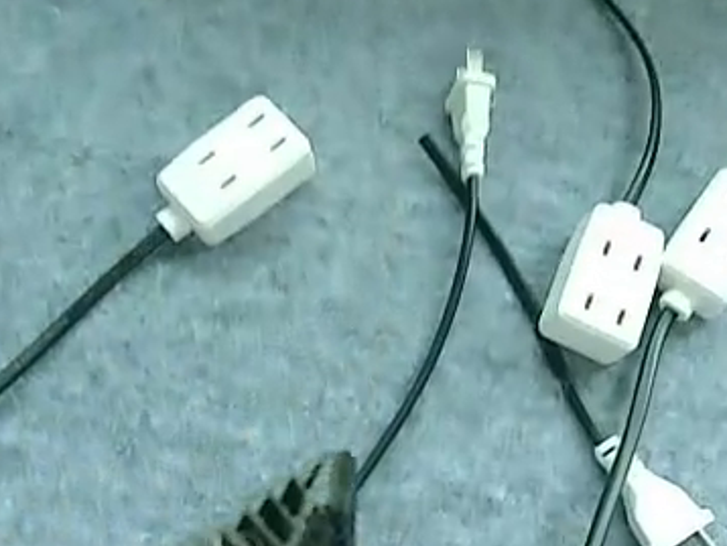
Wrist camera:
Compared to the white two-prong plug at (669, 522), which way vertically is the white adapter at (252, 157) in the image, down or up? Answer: up
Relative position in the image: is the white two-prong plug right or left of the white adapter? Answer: right
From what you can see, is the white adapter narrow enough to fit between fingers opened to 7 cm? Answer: Yes.
